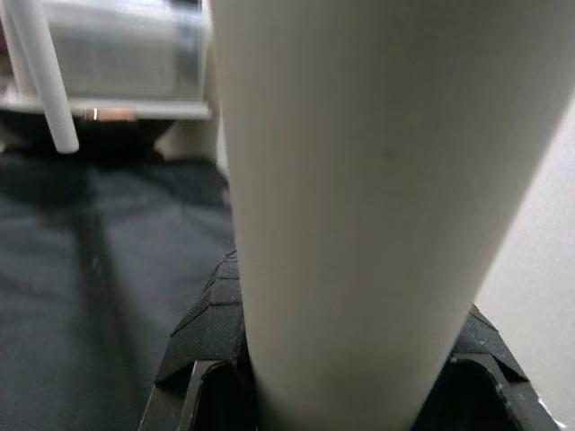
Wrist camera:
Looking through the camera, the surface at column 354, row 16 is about 1.4 inches away.
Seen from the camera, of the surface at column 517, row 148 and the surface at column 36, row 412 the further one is the surface at column 36, row 412.
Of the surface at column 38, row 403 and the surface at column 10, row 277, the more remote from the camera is the surface at column 10, row 277.
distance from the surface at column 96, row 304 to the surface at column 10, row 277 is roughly 3.2 inches
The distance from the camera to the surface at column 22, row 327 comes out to 10.3 inches.
